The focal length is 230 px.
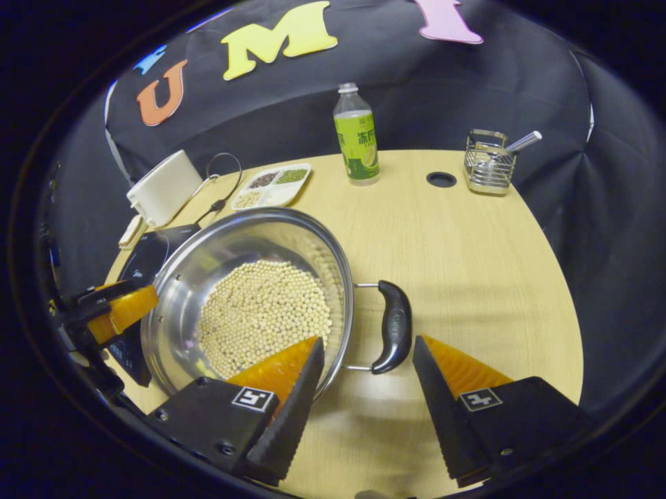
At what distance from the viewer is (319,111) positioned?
1.683 feet

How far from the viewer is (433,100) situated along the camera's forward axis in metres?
0.416

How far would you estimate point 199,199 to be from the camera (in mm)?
555

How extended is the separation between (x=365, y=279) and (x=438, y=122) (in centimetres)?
54.0

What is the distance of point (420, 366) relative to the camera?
11.0cm

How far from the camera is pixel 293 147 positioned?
0.620 metres

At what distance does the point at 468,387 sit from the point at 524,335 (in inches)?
6.56

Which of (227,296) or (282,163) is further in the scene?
(282,163)

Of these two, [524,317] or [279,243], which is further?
[279,243]

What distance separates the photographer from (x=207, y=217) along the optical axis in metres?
0.463

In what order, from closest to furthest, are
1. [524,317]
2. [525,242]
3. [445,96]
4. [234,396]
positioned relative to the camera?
1. [234,396]
2. [524,317]
3. [525,242]
4. [445,96]

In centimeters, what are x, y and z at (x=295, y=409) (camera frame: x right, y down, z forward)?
(-2.0, 7.6, 7.0)

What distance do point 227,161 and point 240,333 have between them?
0.644 metres

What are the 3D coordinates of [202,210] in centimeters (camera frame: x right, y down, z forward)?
(-34.0, -11.4, 49.6)

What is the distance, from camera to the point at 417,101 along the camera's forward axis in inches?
17.06

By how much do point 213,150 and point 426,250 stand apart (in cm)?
79.2

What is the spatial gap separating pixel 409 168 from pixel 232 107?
23.24 inches

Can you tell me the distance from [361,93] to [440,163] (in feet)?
1.024

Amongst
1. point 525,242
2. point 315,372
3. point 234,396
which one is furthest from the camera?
point 525,242

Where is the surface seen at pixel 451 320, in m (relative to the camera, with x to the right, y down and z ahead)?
(0.119, 0.084, 0.194)

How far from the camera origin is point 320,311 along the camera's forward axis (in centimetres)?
23.5

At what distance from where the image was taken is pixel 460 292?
0.699ft
